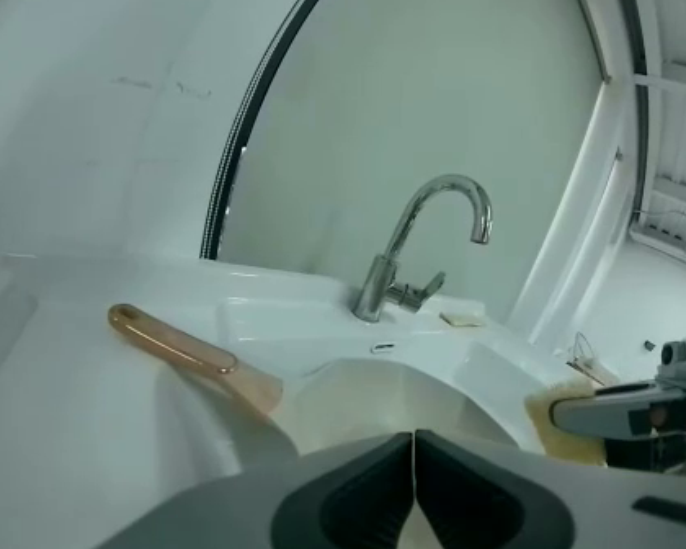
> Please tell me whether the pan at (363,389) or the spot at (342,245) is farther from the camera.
The spot at (342,245) is more distant.
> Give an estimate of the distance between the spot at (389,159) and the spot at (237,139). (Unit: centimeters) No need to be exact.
Looks like 32 centimeters.
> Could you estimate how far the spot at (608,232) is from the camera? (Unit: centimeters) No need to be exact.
Depth: 158 centimeters.
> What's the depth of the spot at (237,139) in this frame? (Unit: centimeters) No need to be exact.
Around 41 centimeters.
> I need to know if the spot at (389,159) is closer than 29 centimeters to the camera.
no
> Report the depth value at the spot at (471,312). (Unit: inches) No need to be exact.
26 inches.
